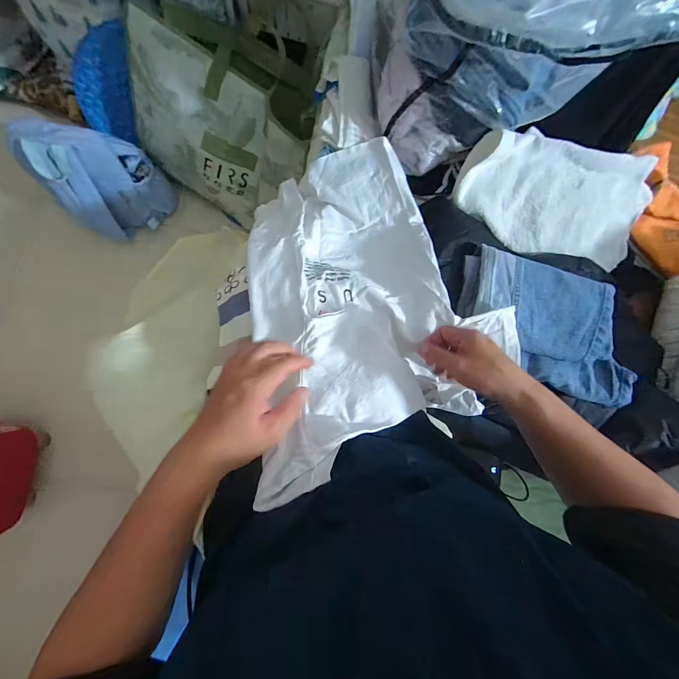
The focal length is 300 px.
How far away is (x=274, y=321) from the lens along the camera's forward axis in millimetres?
420

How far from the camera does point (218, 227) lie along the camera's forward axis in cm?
91.9

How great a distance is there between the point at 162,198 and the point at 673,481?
1.281m

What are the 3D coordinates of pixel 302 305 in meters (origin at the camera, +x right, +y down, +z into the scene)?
(-0.051, -0.047, 0.421)

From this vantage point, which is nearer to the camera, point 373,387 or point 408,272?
point 373,387

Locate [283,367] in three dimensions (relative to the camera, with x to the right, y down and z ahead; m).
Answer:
(-0.054, 0.027, 0.294)

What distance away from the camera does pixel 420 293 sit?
1.538ft

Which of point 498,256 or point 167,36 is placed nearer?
point 498,256

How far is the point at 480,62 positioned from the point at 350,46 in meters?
0.322

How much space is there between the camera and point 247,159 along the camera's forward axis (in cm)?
80.8

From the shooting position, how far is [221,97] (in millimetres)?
716

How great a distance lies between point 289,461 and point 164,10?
2.880ft

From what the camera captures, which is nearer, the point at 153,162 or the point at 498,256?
the point at 498,256

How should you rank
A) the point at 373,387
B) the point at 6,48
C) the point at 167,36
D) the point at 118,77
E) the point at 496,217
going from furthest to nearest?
the point at 6,48, the point at 118,77, the point at 167,36, the point at 496,217, the point at 373,387

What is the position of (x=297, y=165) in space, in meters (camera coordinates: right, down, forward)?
(-0.098, -0.404, 0.705)

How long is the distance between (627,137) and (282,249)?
611 mm

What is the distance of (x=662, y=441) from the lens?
43.7 cm

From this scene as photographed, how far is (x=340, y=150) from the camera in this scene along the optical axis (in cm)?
52.6

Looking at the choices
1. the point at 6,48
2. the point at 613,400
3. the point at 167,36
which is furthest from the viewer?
the point at 6,48

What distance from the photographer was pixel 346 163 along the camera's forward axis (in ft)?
1.748

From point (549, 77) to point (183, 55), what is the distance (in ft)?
2.344

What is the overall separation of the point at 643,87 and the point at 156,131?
991 mm

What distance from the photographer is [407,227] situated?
0.525m
